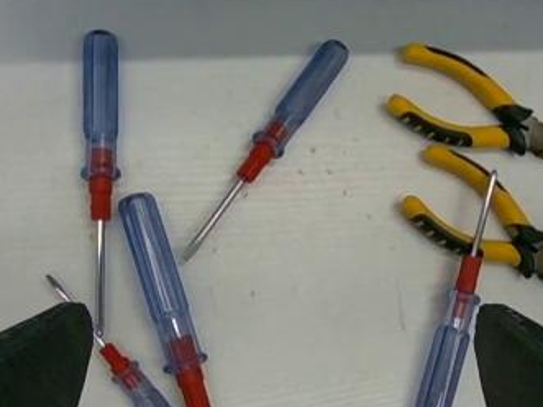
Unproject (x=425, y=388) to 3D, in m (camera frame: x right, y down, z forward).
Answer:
(0.089, 0.106, 0.359)

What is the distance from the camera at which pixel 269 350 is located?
353mm

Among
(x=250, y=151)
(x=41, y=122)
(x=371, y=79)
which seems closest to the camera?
(x=41, y=122)

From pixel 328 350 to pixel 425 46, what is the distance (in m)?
0.194

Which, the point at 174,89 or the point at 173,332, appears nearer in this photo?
the point at 173,332

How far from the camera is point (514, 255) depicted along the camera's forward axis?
38.5 centimetres

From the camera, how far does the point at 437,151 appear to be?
389 mm

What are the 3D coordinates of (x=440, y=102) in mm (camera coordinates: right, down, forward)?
(108, -64, 407)

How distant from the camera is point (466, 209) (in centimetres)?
39.8

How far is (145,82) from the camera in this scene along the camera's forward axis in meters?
0.366

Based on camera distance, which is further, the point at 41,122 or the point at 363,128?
the point at 363,128

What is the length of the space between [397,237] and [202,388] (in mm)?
145

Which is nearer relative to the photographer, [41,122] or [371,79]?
[41,122]

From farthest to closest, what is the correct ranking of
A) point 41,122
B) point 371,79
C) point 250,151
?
point 371,79, point 250,151, point 41,122

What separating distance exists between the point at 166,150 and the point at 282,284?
9.9 cm

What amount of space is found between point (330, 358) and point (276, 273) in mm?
58

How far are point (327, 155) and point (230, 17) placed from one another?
99mm

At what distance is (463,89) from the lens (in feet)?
1.355

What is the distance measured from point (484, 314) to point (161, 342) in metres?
0.223

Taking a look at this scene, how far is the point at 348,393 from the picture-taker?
35.8 cm

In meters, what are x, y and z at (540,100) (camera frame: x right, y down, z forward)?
(0.181, -0.069, 0.426)

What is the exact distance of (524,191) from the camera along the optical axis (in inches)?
16.13

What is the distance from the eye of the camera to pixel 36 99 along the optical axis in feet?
1.149
